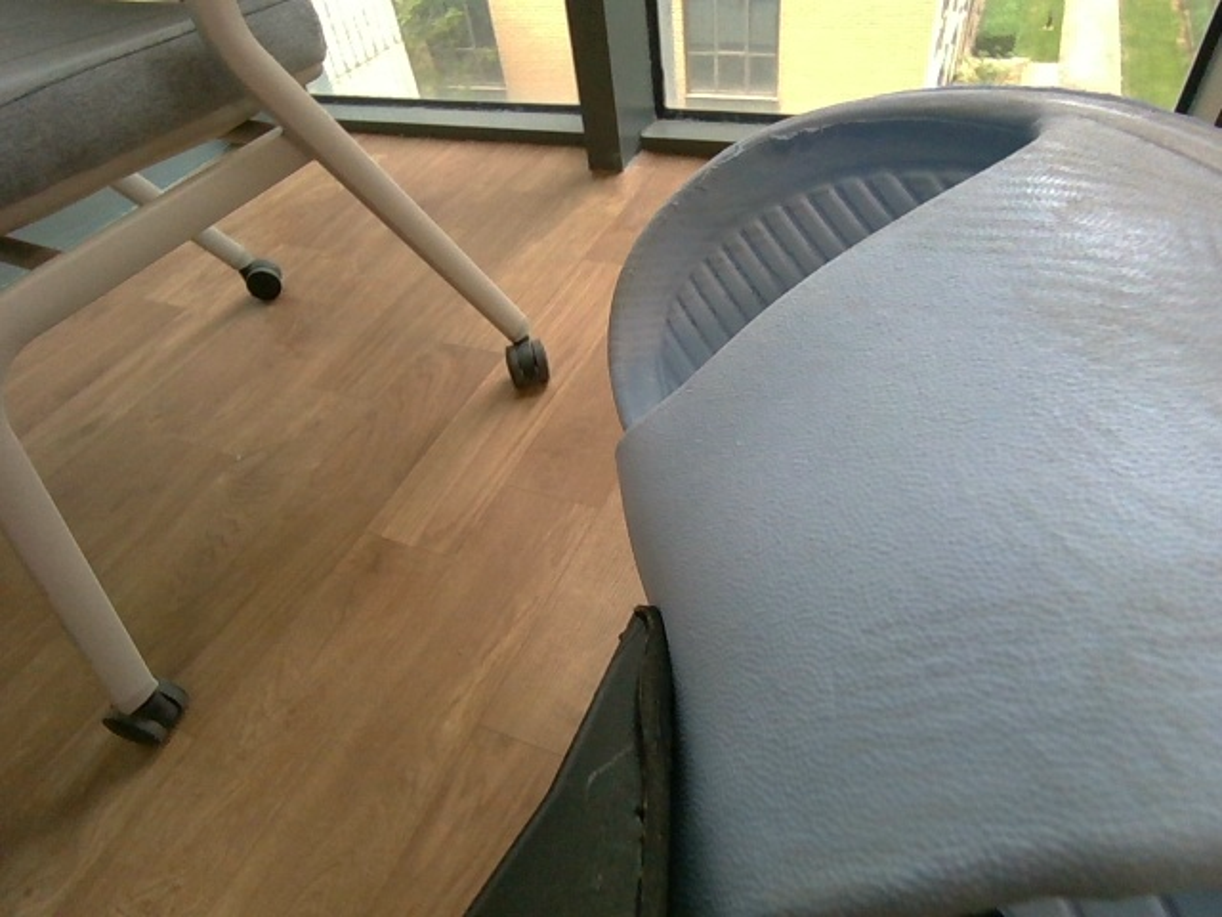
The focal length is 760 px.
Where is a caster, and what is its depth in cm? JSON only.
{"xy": [529, 362], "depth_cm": 86.3}
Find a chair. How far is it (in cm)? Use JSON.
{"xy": [115, 98], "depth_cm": 56.0}
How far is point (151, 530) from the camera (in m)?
0.839
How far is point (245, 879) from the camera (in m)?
0.571
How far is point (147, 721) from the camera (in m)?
0.646
